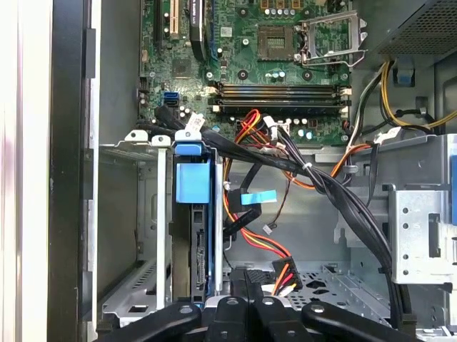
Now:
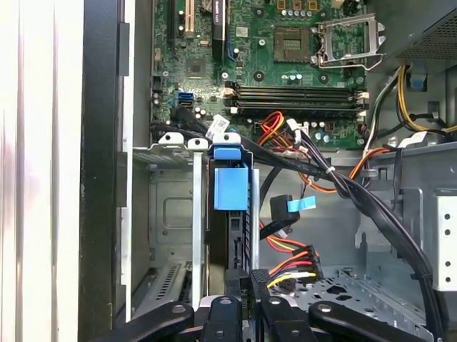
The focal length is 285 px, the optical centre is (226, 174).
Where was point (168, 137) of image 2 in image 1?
[133, 135]
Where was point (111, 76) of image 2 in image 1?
[77, 78]
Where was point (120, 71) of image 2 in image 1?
[86, 74]
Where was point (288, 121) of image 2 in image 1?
[265, 118]
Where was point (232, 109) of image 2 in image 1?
[214, 107]
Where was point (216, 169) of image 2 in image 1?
[178, 164]
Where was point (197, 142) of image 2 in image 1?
[160, 139]
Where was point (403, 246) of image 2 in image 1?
[370, 241]
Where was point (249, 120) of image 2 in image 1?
[232, 118]
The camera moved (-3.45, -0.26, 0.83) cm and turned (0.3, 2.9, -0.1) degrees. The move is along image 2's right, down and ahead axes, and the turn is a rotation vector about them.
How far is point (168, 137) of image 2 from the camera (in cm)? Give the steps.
Match in image 1: (133, 135)
Lens distortion: small
Without the rotation = (133, 135) rotated by (-0.3, -2.9, 0.1) degrees = (117, 136)
Disparity in x = 117 - 168 = -51 px
Pixels from centre = 117 - 226 = -109 px
Depth = (focal length * move right - pixels from centre * move ahead) / disparity = (285 * (-3.45) - (-109) * 0.83) / (-51) = (-983.25 - (-90.47)) / (-51) = -892.78 / (-51) = 17.5 cm
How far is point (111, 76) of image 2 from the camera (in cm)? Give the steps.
Match in image 1: (77, 78)
Lens distortion: small
Without the rotation = (77, 78) rotated by (-0.3, -2.9, 0.1) degrees = (59, 77)
Disparity in x = 59 - 111 = -52 px
Pixels from centre = 59 - 226 = -167 px
Depth = (focal length * move right - pixels from centre * move ahead) / disparity = (285 * (-3.45) - (-167) * 0.83) / (-52) = (-983.25 - (-138.61)) / (-52) = -844.64 / (-52) = 16.2 cm
